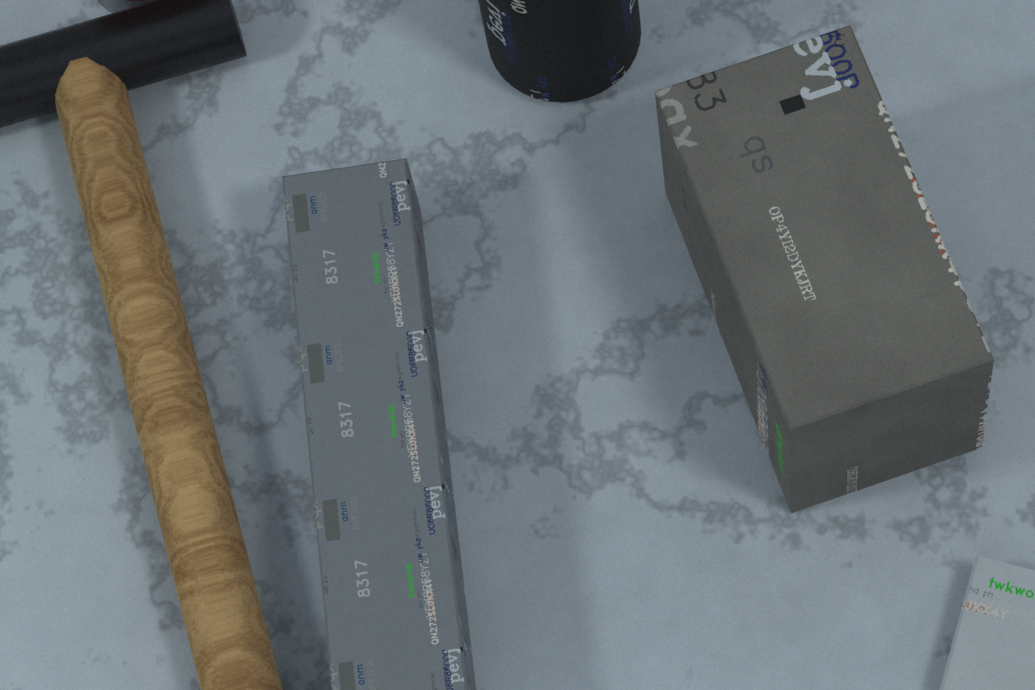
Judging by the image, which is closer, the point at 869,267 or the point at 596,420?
the point at 869,267

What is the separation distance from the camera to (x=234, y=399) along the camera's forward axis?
1046 millimetres

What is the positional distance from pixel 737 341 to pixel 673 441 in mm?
48

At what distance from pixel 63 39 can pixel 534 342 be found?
0.635 feet

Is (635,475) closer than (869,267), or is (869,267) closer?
(869,267)

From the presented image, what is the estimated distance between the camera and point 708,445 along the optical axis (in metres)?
1.025

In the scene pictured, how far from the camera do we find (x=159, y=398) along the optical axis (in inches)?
40.17

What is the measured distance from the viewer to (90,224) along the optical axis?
105.2cm

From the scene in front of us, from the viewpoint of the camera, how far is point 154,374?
102.4 cm

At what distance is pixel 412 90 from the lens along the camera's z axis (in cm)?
108.4

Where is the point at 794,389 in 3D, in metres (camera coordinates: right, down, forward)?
(0.083, 0.014, 0.947)

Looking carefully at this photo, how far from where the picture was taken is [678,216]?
104.6cm

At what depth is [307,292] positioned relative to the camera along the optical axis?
3.323 ft

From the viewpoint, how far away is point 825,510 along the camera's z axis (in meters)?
1.013

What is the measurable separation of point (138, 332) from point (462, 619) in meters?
0.148

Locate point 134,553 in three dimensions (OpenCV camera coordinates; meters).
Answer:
(-0.125, 0.068, 1.028)

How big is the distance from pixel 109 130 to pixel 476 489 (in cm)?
17.6

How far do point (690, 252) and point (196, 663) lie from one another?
213 millimetres

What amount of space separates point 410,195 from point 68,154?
5.03 inches

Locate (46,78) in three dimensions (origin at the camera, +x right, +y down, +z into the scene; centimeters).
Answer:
(-16.1, -9.1, 107.1)
